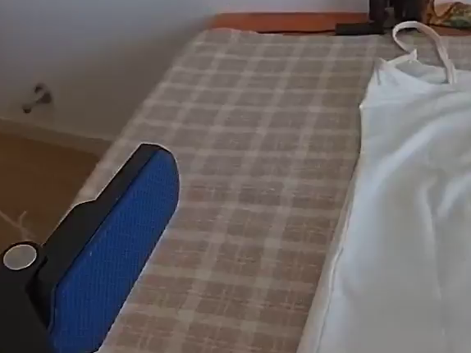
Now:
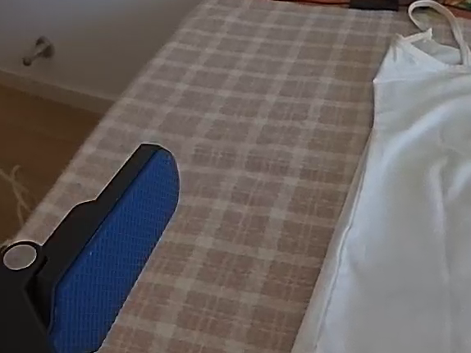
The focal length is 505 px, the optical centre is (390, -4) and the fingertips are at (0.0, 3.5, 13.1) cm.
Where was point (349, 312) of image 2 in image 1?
[345, 334]
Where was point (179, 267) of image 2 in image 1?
[180, 300]
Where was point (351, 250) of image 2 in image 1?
[343, 274]
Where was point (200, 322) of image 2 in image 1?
[203, 351]
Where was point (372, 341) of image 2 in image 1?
out of view
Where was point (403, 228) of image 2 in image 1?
[394, 249]
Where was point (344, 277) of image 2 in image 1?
[337, 300]
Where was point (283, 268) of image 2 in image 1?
[280, 295]
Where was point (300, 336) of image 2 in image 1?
out of view
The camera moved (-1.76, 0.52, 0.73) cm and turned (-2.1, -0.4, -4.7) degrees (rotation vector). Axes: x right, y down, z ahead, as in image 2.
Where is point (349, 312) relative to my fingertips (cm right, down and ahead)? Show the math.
Match in image 1: (345, 334)
Lens distortion: too large to triangulate
Depth: about 25.7 cm
Right of the camera: about -2.4 cm
Down from the camera: about 18.9 cm
From the fingertips = (right, down, depth) - fingertips = (-2.4, 18.9, 25.7) - (0.0, 3.5, 13.1) = (-2.4, 15.4, 12.6) cm
If I closed now, would that point be between the fingertips? no
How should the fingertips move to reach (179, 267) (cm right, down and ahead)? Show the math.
Match in image 1: (180, 300)
Lens distortion: too large to triangulate
Depth: about 27.4 cm
Right of the camera: about -13.8 cm
Down from the camera: about 17.7 cm
From the fingertips = (right, down, depth) - fingertips = (-13.8, 17.7, 27.4) - (0.0, 3.5, 13.1) = (-13.8, 14.2, 14.3) cm
If I closed now, would that point be between the fingertips? no
